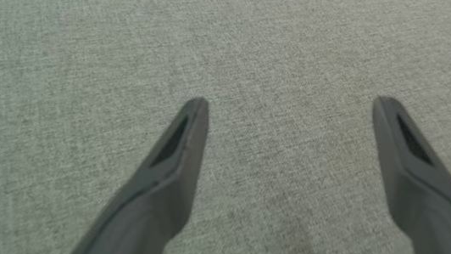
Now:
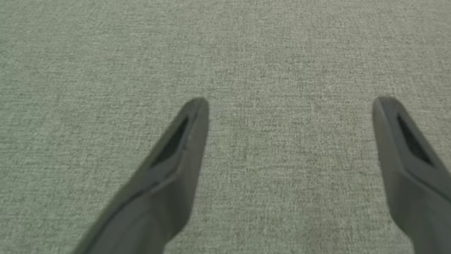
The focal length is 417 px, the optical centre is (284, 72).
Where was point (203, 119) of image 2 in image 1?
on the gripper
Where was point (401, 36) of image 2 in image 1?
[24, 107]
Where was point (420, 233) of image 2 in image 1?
on the gripper
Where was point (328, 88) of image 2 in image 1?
out of view
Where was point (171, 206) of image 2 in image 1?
on the gripper
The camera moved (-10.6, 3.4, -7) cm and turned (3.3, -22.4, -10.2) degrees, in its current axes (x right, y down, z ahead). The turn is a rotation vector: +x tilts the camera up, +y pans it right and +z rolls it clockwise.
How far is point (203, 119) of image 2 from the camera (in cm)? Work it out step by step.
Same point in image 1: it moves with the camera, so can't triangulate
Depth ~ 10.0 cm
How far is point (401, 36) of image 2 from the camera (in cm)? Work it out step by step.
Same point in image 1: (24, 107)
Lens distortion: small
Without the rotation = (24, 107) rotated by (-3.3, 22.4, 10.2) degrees = (209, 98)
Shift in x = 209 - 401 = -192 px
Pixels from centre = 209 - 284 = -75 px
Depth = (focal length * move right - pixels from centre * move ahead) / shift = (417 * (-10.6) - (-75) * (-7)) / (-192) = (-4420.2 - 525) / (-192) = -4945.2 / (-192) = 25.8 cm
